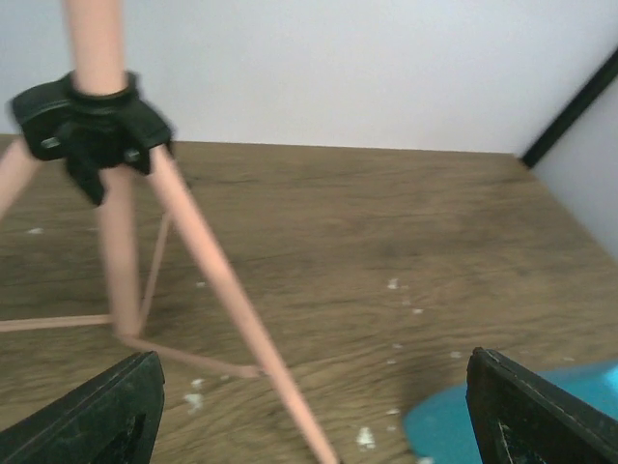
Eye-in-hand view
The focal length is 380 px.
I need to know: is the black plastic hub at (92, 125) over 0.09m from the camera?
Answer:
yes
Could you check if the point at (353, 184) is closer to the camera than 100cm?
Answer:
yes
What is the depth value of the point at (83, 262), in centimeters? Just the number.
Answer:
39.1
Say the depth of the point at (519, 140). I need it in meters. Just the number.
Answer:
0.841
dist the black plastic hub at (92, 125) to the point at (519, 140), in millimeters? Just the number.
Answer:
900
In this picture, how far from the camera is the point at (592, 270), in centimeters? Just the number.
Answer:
65.2
